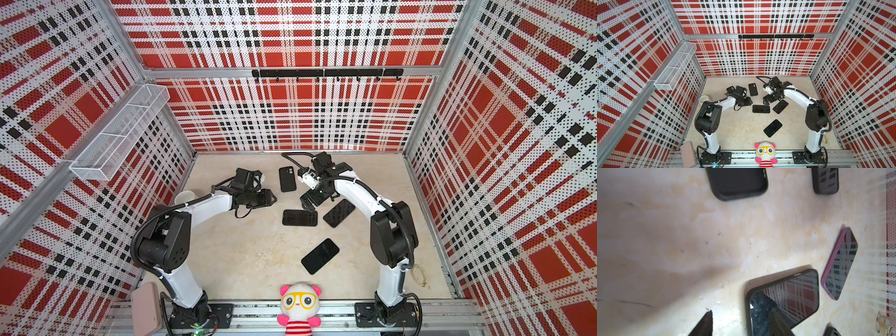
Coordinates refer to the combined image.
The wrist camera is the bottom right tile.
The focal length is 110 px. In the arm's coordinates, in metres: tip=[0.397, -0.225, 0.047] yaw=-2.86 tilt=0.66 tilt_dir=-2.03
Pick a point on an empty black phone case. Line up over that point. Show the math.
Empty black phone case: at (735, 176)
Spot straight below the gripper: (722, 300)
Error right in the picture ≈ 0.013 m
Error up in the picture ≈ 0.135 m
Picture right, in the arm's axes = (cos(yaw), sin(yaw)) = (cos(-2.86), sin(-2.86)) = (-0.961, -0.278)
Picture up, in the arm's axes = (-sin(yaw), cos(yaw)) = (0.278, -0.961)
Move = error right · picture right + error up · picture up = 0.013 · (-0.961, -0.278) + 0.135 · (0.278, -0.961) = (0.025, -0.133) m
Target = tip + move = (0.397, -0.225) + (0.025, -0.133) = (0.422, -0.358) m
Length of the move = √(0.025² + (-0.133)²) = 0.135 m
Lined up before moving (within 0.02 m)? 0.135 ≥ 0.02, so no
